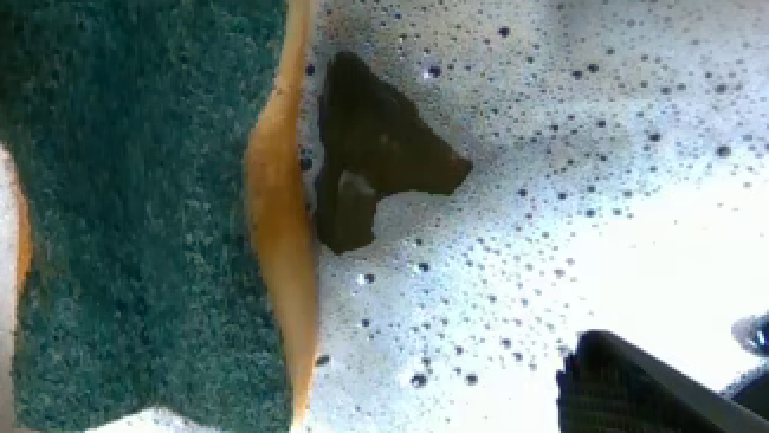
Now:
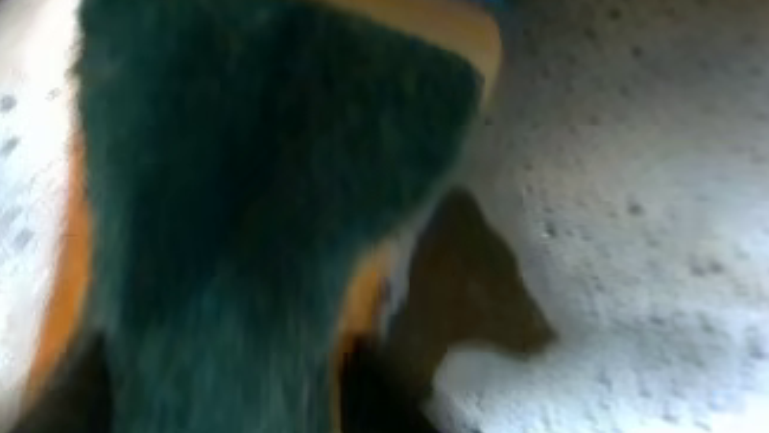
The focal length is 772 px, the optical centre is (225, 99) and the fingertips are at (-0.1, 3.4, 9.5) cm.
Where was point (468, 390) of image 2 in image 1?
[406, 230]
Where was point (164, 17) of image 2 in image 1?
out of view
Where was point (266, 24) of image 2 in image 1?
out of view
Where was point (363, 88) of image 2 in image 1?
out of view
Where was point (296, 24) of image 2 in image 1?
out of view
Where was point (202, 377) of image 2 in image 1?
[144, 263]
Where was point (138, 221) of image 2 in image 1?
[38, 140]
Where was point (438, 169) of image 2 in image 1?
[273, 32]
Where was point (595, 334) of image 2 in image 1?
[502, 153]
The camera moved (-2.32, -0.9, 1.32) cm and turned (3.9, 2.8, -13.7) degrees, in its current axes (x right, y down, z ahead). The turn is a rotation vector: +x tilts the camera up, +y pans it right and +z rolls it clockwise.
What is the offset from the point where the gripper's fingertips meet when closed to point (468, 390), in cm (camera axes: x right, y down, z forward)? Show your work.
In image 1: (406, 230)
Lens distortion: small
With the camera's turn undone = (406, 230) rotated by (-3.9, -2.8, 13.7) degrees = (327, 318)
Shift in x = 327 - 468 = -141 px
Pixels from centre = 327 - 225 = 102 px
Depth = (focal length · move right - pixels from centre · move ahead) / shift = (772 · (-2.32) - 102 · 1.32) / (-141) = (-1791.04 - 134.64) / (-141) = -1925.68 / (-141) = 13.7 cm
Right of the camera = (x - centre x) · depth / focal length = (468 - 225) · 13.7 / 772 = 4.3 cm
Down from the camera = (y - centre y) · depth / focal length = (390 - 99) · 13.7 / 772 = 5.2 cm
From the fingertips = (right, down, depth) - fingertips = (4.3, 5.2, 13.7) - (-0.1, 3.4, 9.5) = (4.4, 1.8, 4.2) cm
Would closing now pinch that exact spot? no
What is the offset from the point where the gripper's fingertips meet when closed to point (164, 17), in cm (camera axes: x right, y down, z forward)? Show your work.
In image 1: out of view, so can't triangulate
Depth by eye ≈ 8.9 cm
Right of the camera = (x - centre x) · depth / focal length = (164 - 225) · 8.9 / 772 = -0.7 cm
Down from the camera = (y - centre y) · depth / focal length = (17 - 99) · 8.9 / 772 = -0.9 cm
From the fingertips = (right, down, depth) - fingertips = (-0.7, -0.9, 8.9) - (-0.1, 3.4, 9.5) = (-0.6, -4.3, -0.6) cm
Would closing now pinch that exact spot? no
